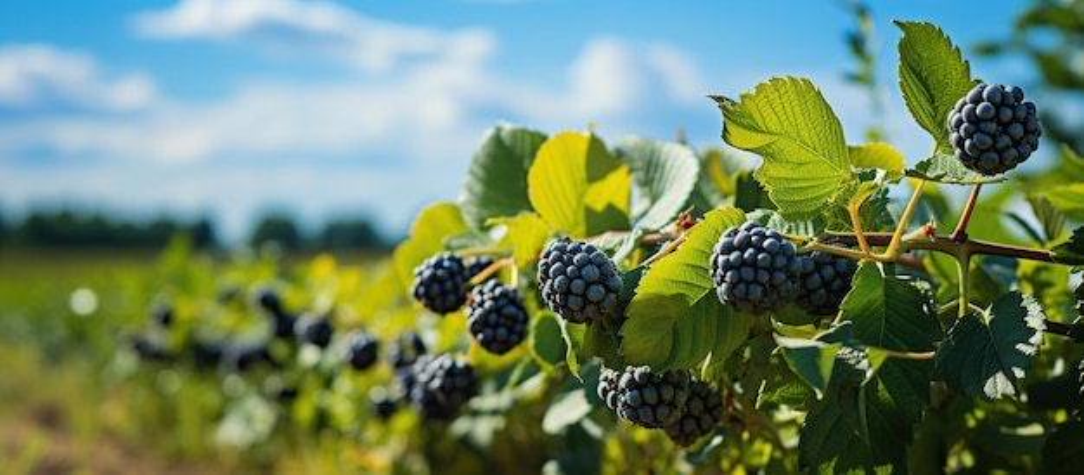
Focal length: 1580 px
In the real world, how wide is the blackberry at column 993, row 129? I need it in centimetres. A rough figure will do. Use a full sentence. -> In reality, the blackberry at column 993, row 129 is 2 centimetres wide.
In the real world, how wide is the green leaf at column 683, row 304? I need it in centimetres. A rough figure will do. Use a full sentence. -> In reality, the green leaf at column 683, row 304 is 3 centimetres wide.
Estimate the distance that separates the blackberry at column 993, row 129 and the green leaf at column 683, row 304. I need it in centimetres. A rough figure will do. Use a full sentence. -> The segment joining the blackberry at column 993, row 129 and the green leaf at column 683, row 304 has a length of 9 centimetres.
